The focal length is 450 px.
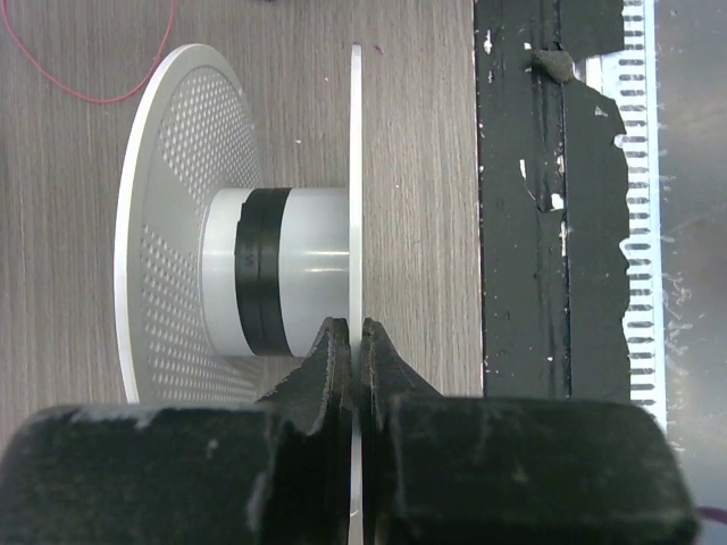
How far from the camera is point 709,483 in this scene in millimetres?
312

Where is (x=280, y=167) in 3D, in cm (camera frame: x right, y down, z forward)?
(-6.1, -7.7, 32.0)

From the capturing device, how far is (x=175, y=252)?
0.508 feet

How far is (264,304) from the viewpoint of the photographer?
179 millimetres

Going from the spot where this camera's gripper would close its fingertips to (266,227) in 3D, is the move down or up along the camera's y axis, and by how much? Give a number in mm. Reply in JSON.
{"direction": "up", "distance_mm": 37}

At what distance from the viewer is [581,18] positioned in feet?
1.037

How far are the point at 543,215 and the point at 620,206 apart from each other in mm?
54

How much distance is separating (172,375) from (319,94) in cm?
23.9

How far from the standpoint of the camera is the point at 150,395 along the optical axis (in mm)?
134

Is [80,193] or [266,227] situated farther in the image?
[80,193]

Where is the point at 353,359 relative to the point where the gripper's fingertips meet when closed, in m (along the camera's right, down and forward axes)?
(0.000, 0.004, -0.029)

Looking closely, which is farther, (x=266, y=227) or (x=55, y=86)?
(x=55, y=86)

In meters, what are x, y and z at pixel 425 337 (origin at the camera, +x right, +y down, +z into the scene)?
(0.043, 0.045, 0.317)

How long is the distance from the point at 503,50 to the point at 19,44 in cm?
35.1

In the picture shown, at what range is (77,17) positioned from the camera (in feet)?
1.060

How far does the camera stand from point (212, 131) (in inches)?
7.28

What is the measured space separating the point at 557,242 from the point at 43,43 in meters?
0.400

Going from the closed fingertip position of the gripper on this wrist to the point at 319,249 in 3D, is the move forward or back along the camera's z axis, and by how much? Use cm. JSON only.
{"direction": "forward", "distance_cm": 2.9}

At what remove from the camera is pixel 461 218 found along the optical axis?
0.318m

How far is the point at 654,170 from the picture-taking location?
31.5 cm

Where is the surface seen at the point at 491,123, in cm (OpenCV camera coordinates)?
(9.1, -10.9, 31.9)

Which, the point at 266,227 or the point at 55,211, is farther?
the point at 55,211

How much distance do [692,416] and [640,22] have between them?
0.284m

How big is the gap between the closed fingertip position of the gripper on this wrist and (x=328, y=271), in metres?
0.036

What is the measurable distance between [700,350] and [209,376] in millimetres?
329
